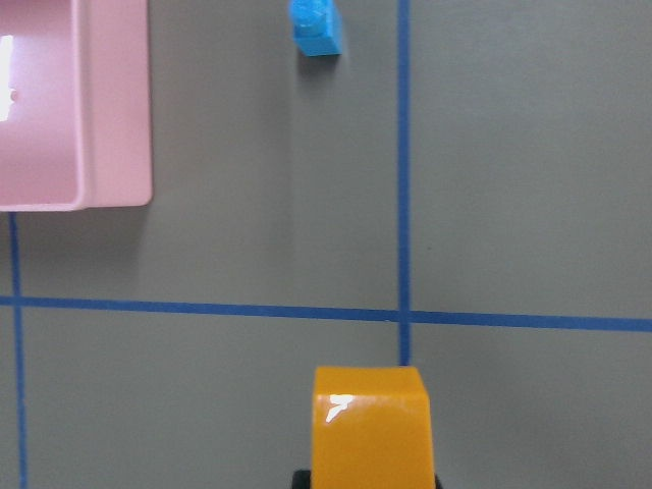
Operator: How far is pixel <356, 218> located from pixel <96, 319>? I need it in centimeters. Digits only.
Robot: 27.4
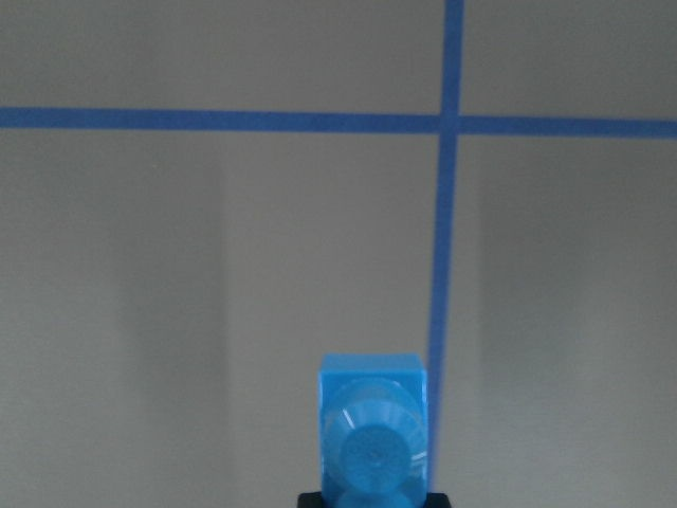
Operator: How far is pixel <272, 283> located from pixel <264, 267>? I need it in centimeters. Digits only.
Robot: 1.0
